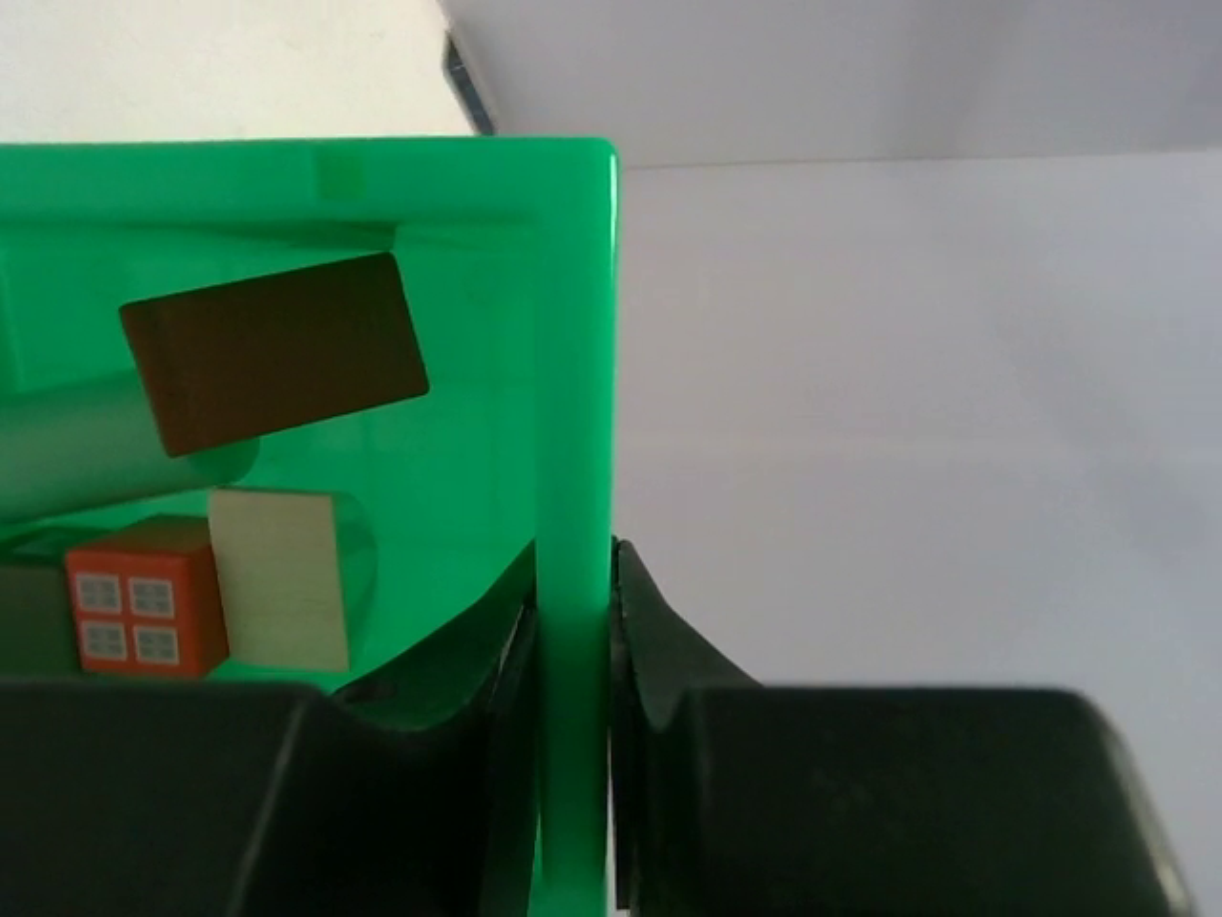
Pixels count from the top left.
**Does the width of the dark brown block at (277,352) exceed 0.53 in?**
yes

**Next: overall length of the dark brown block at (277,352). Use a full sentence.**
In the real world, the longest dimension of the dark brown block at (277,352) is about 2.0 in.

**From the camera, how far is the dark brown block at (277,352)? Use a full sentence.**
The range from the camera to the dark brown block at (277,352) is 5.5 in.

